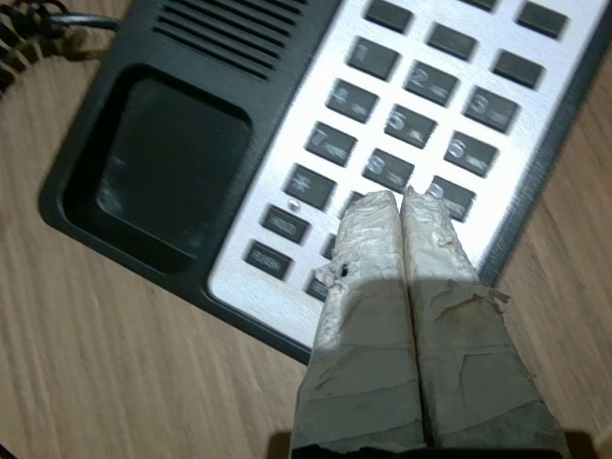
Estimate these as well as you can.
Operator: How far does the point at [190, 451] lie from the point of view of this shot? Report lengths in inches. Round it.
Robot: Depth: 7 in.
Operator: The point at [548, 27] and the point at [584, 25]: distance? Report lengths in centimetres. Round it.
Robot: Estimated: 1 cm.
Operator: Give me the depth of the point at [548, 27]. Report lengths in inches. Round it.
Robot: Approximately 6 in.
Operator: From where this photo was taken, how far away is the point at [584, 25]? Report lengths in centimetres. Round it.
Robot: That's 15 cm.
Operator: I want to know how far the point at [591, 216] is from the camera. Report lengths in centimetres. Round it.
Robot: I'd estimate 18 cm.
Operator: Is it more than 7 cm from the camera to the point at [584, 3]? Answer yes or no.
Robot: yes
